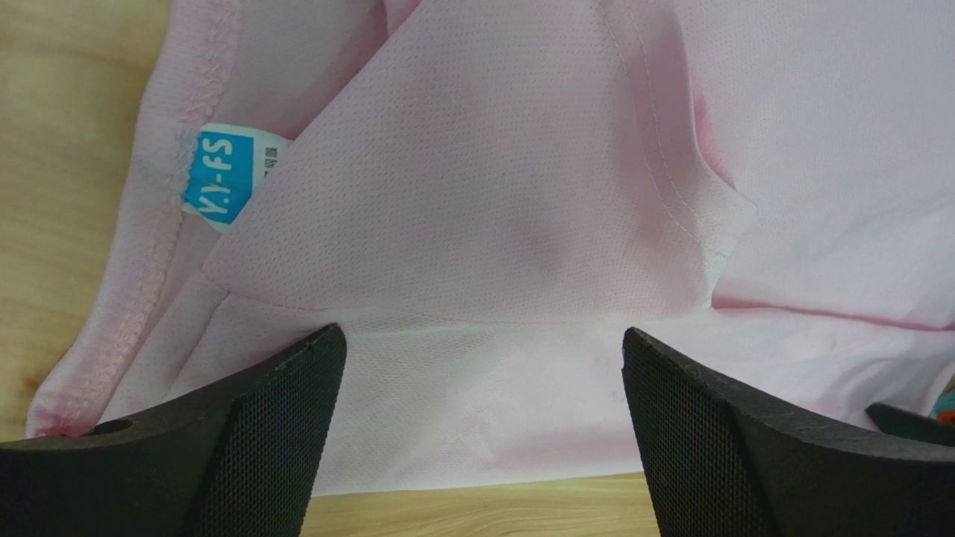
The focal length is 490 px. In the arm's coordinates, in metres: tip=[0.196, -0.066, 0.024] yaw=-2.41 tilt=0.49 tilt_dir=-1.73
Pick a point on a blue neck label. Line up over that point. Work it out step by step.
Blue neck label: pixel (224, 177)
Spot straight below the gripper: (467, 312)
Gap right in the picture ≈ -0.060 m
Gap up in the picture ≈ 0.053 m
Picture right, in the arm's axes = (cos(yaw), sin(yaw)) = (cos(-2.41), sin(-2.41)) = (-0.744, -0.668)
Picture up, in the arm's axes = (-sin(yaw), cos(yaw)) = (0.668, -0.744)
Move = gap right × picture right + gap up × picture up = -0.060 × (-0.744, -0.668) + 0.053 × (0.668, -0.744) = (0.080, 0.001) m
Goal = tip + move = (0.196, -0.066) + (0.080, 0.001) = (0.276, -0.065) m
Length of the move = √(0.080² + 0.001²) = 0.080 m
Lined up already (within 0.02 m)? 0.080 ≥ 0.02, so no
